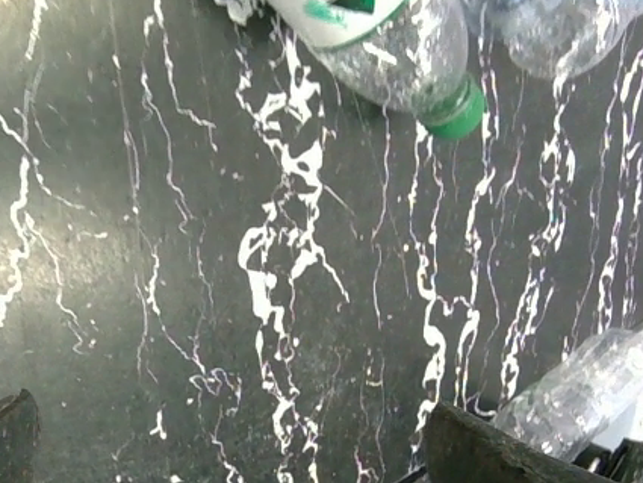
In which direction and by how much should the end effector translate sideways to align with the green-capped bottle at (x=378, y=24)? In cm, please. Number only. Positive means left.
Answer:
-5.7
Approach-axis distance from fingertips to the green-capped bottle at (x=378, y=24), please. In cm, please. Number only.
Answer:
17.6
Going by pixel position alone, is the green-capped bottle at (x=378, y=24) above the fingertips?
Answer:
yes
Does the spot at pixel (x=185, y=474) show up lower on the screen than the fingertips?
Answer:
yes
